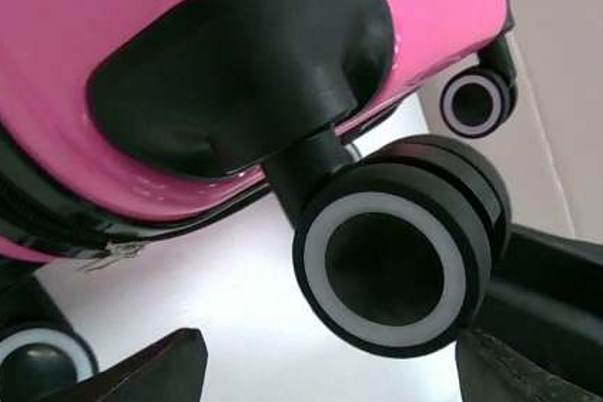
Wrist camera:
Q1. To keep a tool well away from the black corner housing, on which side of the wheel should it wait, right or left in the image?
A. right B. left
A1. A

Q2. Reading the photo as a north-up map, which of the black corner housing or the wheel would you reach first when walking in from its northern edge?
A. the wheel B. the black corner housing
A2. B

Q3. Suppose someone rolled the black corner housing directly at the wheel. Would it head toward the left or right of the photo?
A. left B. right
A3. B

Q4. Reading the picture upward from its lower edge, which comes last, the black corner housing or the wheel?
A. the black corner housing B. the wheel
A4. A

